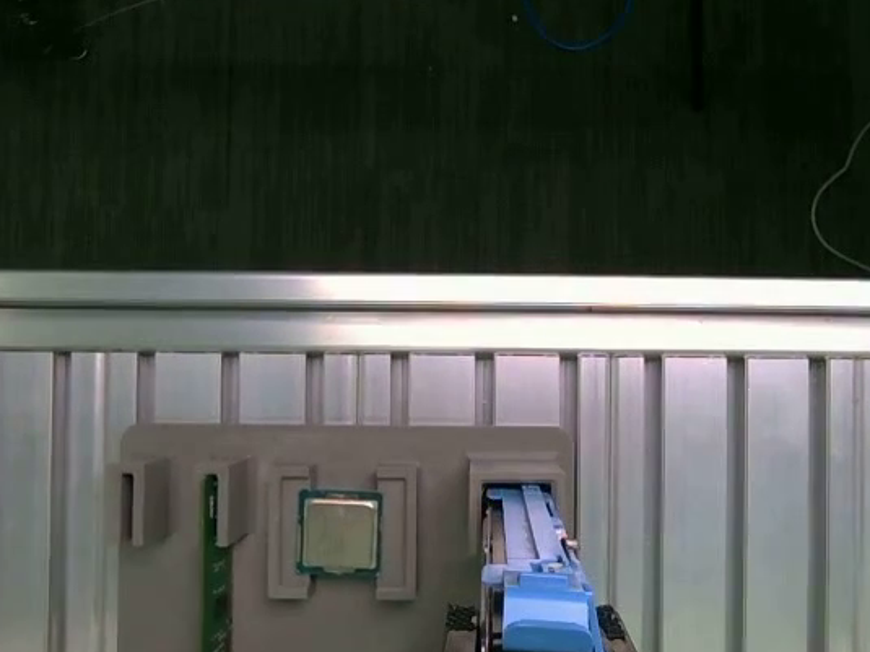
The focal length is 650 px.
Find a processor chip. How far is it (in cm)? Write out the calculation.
Position in the image: (340, 530)
Endpoints: (338, 577), (340, 492)
Span in pixels = √((340 - 338)² + (577 - 492)²) = 85 px
Actual span ≈ 3.7 cm
Distance = focal length × actual span / span in pixels = 650 × 3.7 / 85 = 28.3 cm
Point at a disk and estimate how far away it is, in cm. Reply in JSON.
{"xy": [537, 604], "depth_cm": 13.4}
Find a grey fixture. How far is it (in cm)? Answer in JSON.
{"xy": [430, 447], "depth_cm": 29.3}
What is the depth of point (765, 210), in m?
1.142
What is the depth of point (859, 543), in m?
0.304
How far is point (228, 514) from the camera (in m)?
0.269
